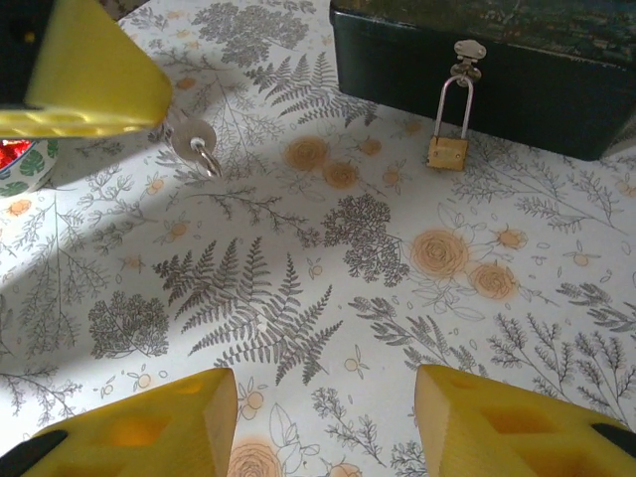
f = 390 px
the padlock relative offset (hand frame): Right by 10.2 cm, up by 0.4 cm and forward by 24.0 cm.
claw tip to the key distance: 9.2 cm.
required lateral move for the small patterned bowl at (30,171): Left.
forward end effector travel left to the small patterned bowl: 25.7 cm.
